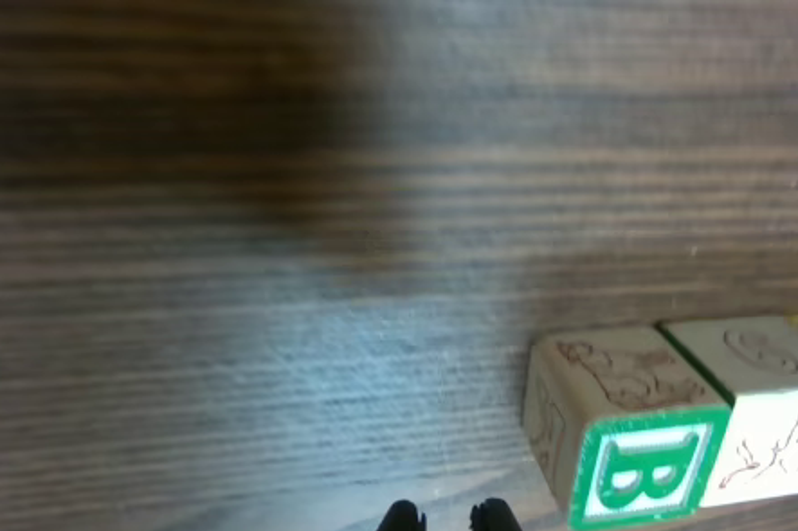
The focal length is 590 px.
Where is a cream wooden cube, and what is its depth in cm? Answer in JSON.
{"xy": [627, 414], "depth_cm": 10.6}
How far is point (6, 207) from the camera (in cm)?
9.5
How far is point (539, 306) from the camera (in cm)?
12.5
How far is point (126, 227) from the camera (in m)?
0.101
